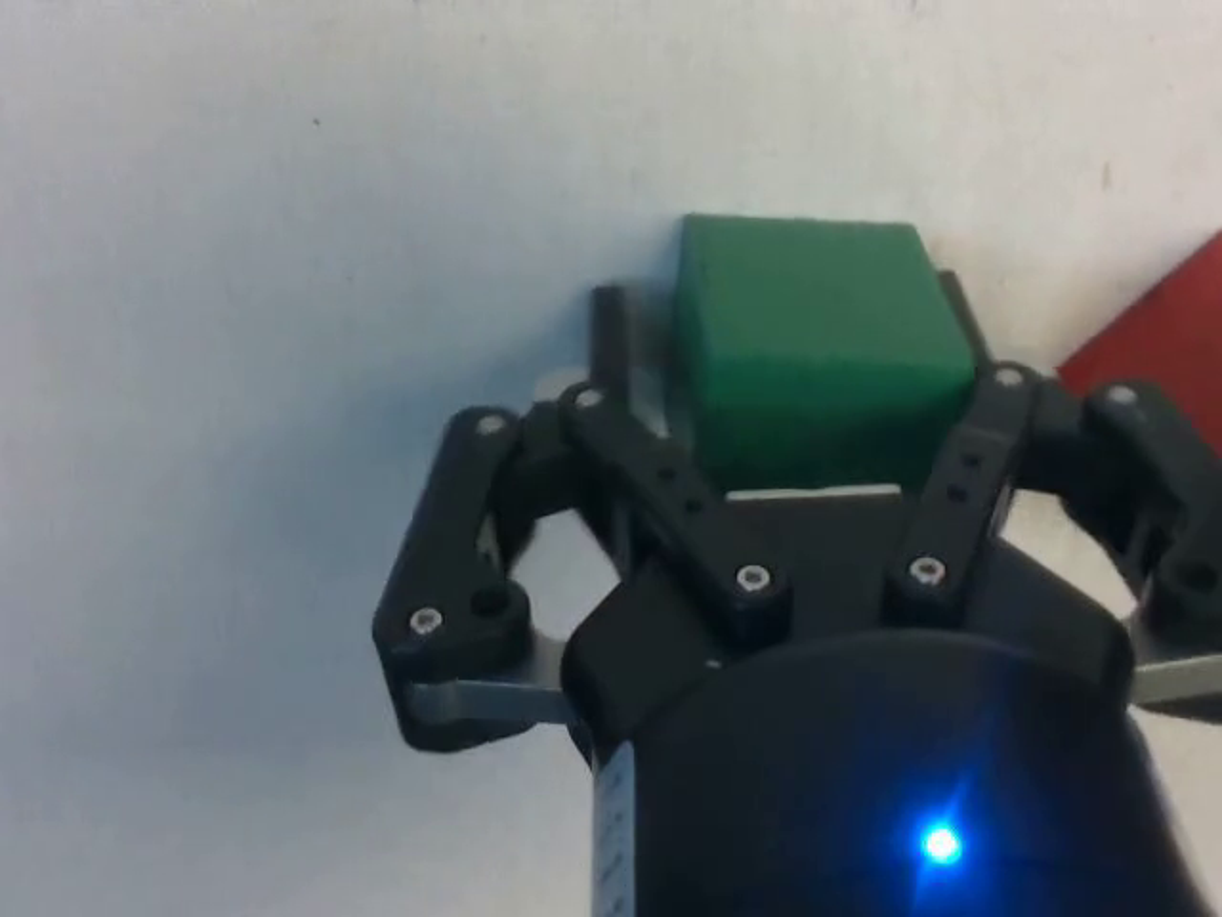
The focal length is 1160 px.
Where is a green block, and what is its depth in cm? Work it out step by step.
Pixel: (825, 354)
Edges: (676, 352), (972, 352)
Size in pixels = 972 − 676 = 296 px
Real size ≈ 5.8 cm
Distance from the camera = focal length × real size / size in pixels = 1160 × 5.8 / 296 = 22.7 cm
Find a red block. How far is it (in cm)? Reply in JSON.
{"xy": [1165, 342], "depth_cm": 25.2}
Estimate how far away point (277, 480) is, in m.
0.290
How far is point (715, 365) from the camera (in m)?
0.207
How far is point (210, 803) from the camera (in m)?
0.380
